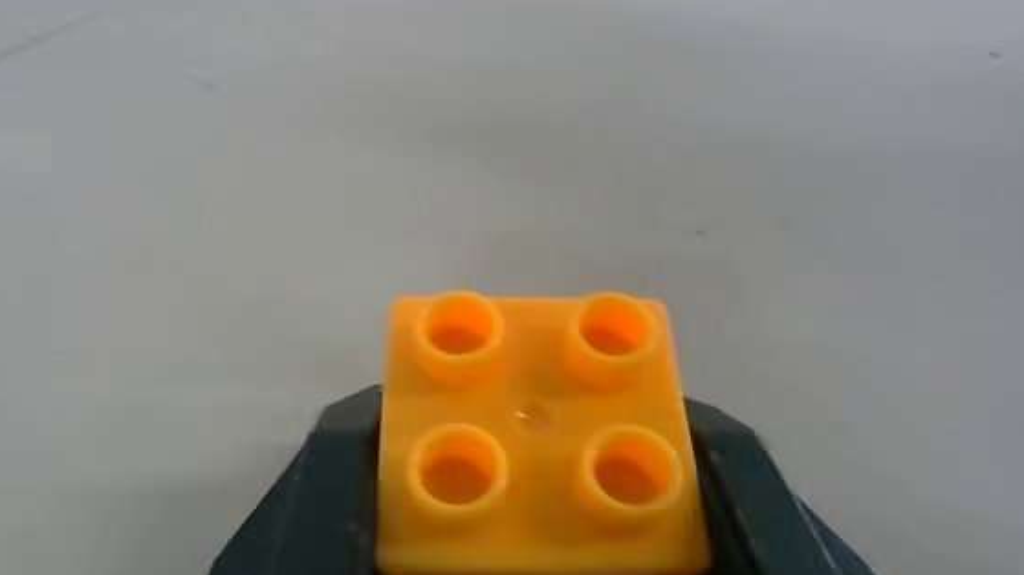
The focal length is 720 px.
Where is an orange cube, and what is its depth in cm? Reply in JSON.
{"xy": [533, 466], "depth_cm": 7.2}
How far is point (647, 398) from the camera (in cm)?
7.6
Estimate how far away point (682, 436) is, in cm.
7.4
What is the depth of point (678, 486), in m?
0.068
